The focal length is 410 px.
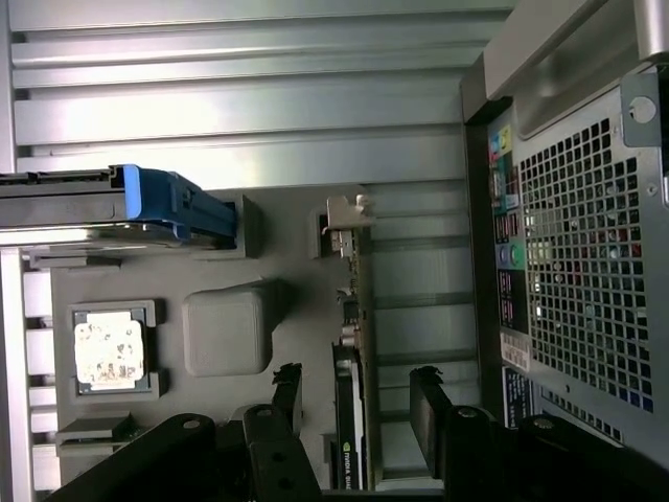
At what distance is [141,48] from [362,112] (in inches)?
6.36

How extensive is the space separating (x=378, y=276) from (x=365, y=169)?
2.95 inches

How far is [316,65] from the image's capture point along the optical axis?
0.287 m

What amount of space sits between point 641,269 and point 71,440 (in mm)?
314

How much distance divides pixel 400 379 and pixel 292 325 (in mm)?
85

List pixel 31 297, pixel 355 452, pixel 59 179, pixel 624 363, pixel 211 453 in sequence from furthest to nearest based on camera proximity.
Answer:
pixel 31 297, pixel 355 452, pixel 624 363, pixel 59 179, pixel 211 453

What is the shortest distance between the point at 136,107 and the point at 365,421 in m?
0.256

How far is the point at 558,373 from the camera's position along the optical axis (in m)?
0.204

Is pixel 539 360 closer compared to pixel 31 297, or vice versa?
pixel 539 360

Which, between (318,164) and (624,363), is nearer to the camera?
(624,363)

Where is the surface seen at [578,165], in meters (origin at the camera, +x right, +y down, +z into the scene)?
(0.108, -0.040, 0.180)

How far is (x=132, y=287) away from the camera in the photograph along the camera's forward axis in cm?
27.7

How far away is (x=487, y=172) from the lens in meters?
0.268

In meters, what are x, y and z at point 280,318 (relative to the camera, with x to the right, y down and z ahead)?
(-0.035, 0.041, 0.271)

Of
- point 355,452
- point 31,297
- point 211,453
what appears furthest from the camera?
point 31,297

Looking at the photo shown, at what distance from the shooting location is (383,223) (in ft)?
0.944

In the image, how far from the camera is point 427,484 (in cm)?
28.7

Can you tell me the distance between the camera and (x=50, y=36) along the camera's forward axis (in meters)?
0.288

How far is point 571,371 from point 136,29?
0.343 metres

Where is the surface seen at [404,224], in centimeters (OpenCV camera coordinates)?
(4.9, -2.2, 28.8)

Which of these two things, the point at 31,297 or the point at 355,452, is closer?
the point at 355,452

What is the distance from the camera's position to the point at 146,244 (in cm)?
16.7

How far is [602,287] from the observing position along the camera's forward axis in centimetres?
16.7
